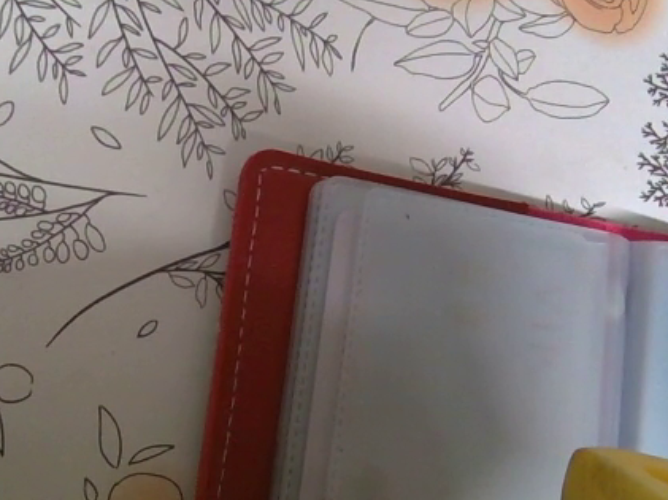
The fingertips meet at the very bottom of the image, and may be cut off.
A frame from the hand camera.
**Question:** Are the gripper fingertips closer than 90 mm to the red card holder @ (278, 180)? True or false?
**Answer:** True.

